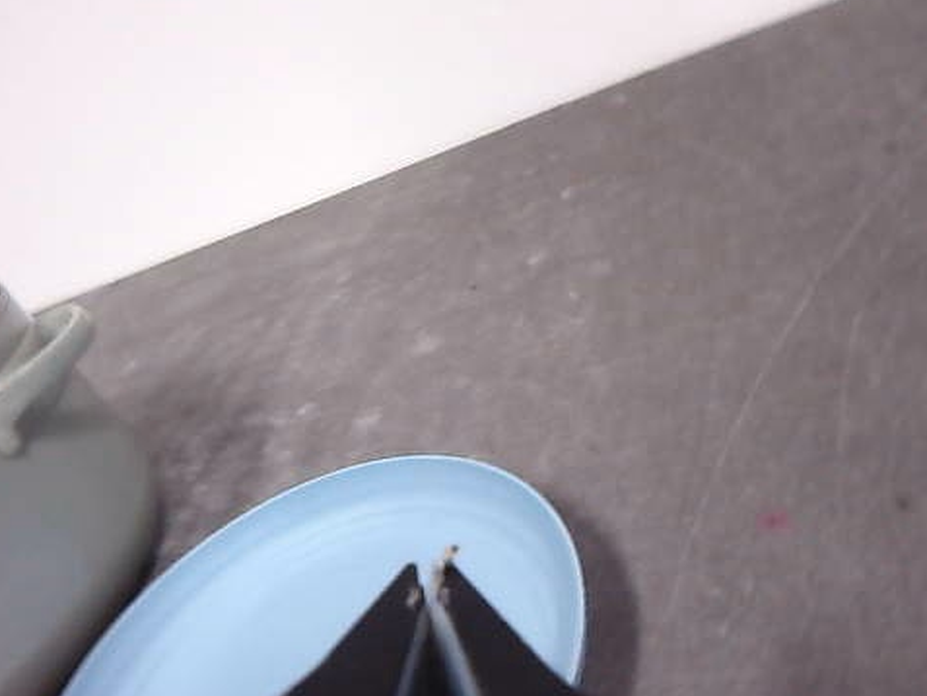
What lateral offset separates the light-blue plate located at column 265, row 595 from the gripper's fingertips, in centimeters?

6.7 cm to the left or so.

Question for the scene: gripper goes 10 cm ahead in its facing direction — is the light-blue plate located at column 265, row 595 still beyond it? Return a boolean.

True

